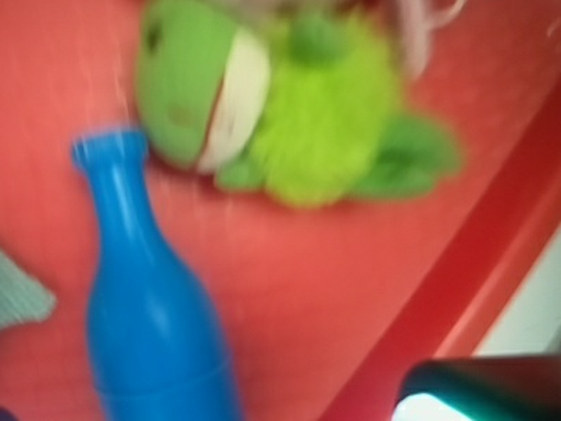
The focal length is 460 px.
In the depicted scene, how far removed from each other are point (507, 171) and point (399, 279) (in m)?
0.047

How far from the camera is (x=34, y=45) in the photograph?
4.25 inches

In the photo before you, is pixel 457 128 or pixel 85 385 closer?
pixel 85 385

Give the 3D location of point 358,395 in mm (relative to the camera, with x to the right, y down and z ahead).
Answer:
(23, 53, 131)

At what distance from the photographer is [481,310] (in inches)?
5.15

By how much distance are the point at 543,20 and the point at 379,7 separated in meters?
0.066

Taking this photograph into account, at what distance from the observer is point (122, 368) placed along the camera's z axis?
0.093m

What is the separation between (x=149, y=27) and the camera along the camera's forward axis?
0.095m

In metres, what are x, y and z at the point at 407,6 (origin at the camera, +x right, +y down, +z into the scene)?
(0.031, -0.049, 0.116)

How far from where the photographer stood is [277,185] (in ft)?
0.338

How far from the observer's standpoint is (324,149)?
0.100 m

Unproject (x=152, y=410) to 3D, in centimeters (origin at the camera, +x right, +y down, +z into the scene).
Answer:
(-2.7, 4.3, 9.3)

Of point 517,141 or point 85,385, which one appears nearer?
point 85,385

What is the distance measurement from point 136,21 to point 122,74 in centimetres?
1.4

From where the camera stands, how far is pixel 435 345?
0.129 metres

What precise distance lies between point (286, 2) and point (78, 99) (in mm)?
55

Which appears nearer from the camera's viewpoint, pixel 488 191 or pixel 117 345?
pixel 117 345

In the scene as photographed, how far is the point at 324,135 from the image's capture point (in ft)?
0.327

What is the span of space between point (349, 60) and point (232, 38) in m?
0.025

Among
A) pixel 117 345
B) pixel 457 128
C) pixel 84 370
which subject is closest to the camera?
pixel 117 345

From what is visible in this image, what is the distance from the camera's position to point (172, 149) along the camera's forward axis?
9.7 centimetres

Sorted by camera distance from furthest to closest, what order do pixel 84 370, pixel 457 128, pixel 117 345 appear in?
pixel 457 128, pixel 84 370, pixel 117 345

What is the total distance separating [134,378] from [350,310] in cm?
6.7
